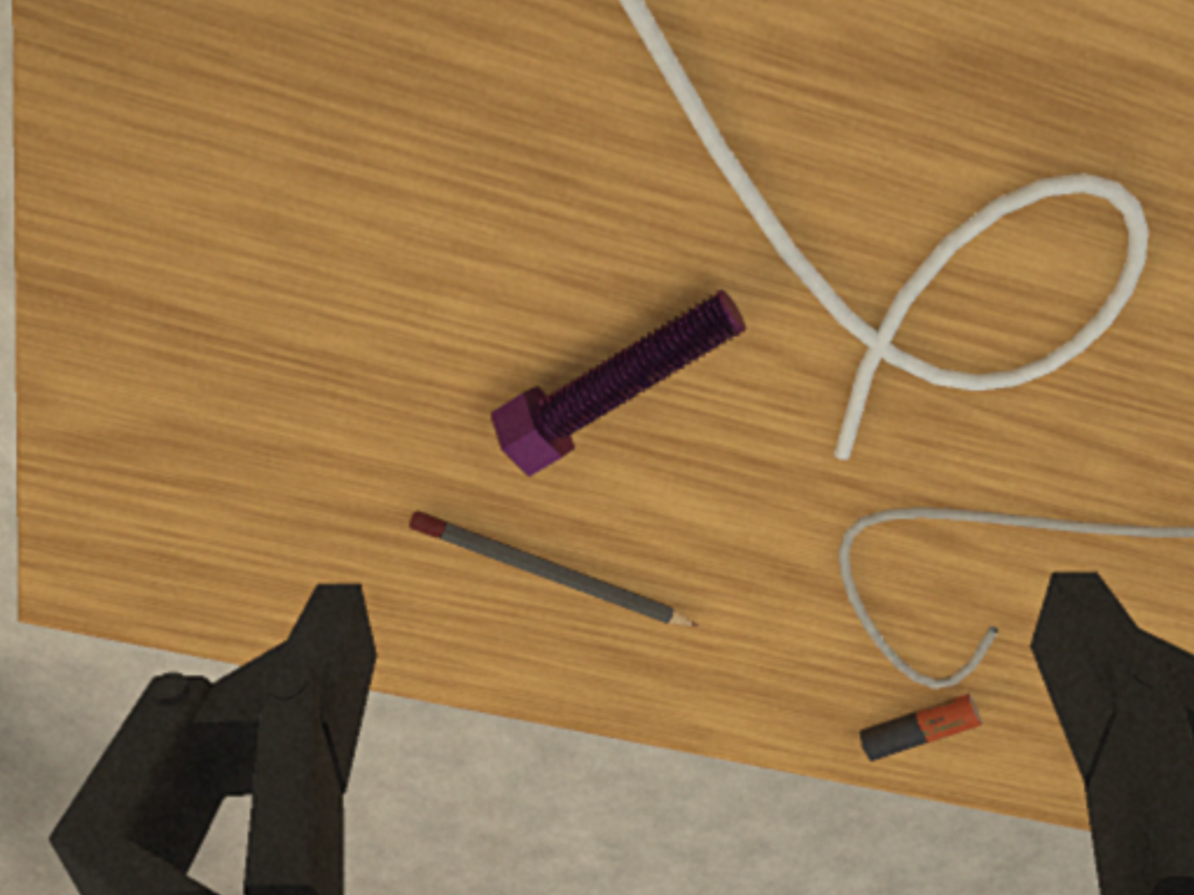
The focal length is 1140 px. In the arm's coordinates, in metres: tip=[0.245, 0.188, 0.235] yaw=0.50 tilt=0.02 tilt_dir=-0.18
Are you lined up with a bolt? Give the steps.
Bolt: pixel (608, 384)
Spot straight below the gripper: (648, 91)
Offset right in the image ≈ -0.013 m
Offset up in the image ≈ -0.087 m
Image right, in the arm's axes = (cos(yaw), sin(yaw)) = (cos(0.50), sin(0.50)) = (0.878, 0.479)
Image up, in the arm's axes = (-sin(yaw), cos(yaw)) = (-0.479, 0.878)
Move = offset right × image right + offset up × image up = -0.013 × (0.878, 0.479) + (-0.087) × (-0.479, 0.878) = (0.030, -0.083) m
Target = tip + move = (0.245, 0.188) + (0.030, -0.083) = (0.275, 0.105) m
Length of the move = √(0.030² + (-0.083)²) = 0.088 m
Lined up (within 0.02 m)? 0.088 ≥ 0.02, so no
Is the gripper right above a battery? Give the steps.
Battery: pixel (919, 727)
Spot straight below the gripper: (648, 91)
Offset right in the image ≈ 0.115 m
Offset up in the image ≈ -0.272 m
Image right, in the arm's axes = (cos(yaw), sin(yaw)) = (cos(0.50), sin(0.50)) = (0.878, 0.479)
Image up, in the arm's axes = (-sin(yaw), cos(yaw)) = (-0.479, 0.878)
Move = offset right × image right + offset up × image up = 0.115 × (0.878, 0.479) + (-0.272) × (-0.479, 0.878) = (0.231, -0.184) m
Target = tip + move = (0.245, 0.188) + (0.231, -0.184) = (0.476, 0.004) m
Length of the move = √(0.231² + (-0.184)²) = 0.295 m
Lined up (within 0.02 m)? 0.295 ≥ 0.02, so no
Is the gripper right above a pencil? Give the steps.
Pencil: pixel (545, 569)
Spot straight below the gripper: (648, 91)
Offset right in the image ≈ -0.040 m
Offset up in the image ≈ -0.179 m
Image right, in the arm's axes = (cos(yaw), sin(yaw)) = (cos(0.50), sin(0.50)) = (0.878, 0.479)
Image up, in the arm's axes = (-sin(yaw), cos(yaw)) = (-0.479, 0.878)
Move = offset right × image right + offset up × image up = -0.040 × (0.878, 0.479) + (-0.179) × (-0.479, 0.878) = (0.051, -0.176) m
Target = tip + move = (0.245, 0.188) + (0.051, -0.176) = (0.296, 0.012) m
Length of the move = √(0.051² + (-0.176)²) = 0.183 m
Lined up (within 0.02 m)? 0.183 ≥ 0.02, so no
